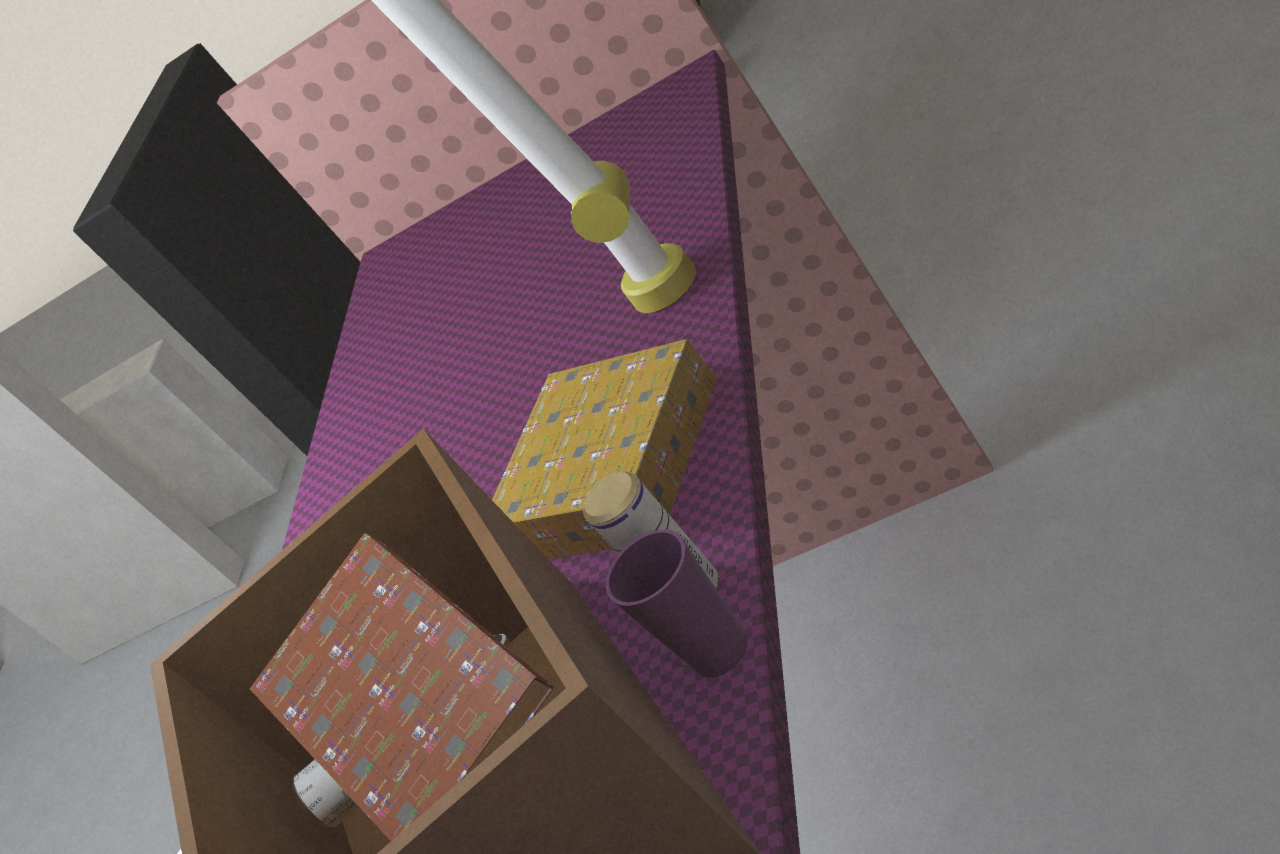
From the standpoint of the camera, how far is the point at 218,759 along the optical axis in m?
1.134

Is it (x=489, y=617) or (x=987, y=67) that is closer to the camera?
(x=489, y=617)

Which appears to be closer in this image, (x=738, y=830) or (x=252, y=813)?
(x=738, y=830)

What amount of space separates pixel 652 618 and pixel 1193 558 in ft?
4.233

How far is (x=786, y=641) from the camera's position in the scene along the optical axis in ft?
8.010

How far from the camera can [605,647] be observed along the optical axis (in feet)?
3.757

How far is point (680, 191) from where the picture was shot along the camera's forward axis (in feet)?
5.659

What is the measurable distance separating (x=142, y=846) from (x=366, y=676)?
2.373 m

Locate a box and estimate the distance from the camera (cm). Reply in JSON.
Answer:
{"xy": [603, 438], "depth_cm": 134.7}

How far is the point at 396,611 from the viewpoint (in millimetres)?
1042

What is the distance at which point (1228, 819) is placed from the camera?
5.912ft

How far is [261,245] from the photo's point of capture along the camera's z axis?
256.7 centimetres

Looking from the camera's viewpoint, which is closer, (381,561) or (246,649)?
(381,561)

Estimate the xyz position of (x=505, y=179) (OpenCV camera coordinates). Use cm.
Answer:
(-19.2, -35.3, 204.8)

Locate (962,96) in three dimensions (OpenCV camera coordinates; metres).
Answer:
(0.741, -0.759, 3.300)

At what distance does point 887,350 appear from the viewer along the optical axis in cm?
227.5

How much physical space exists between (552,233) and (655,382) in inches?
21.23

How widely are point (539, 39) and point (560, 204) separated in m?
0.239

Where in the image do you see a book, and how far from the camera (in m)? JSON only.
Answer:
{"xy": [395, 687], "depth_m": 1.012}
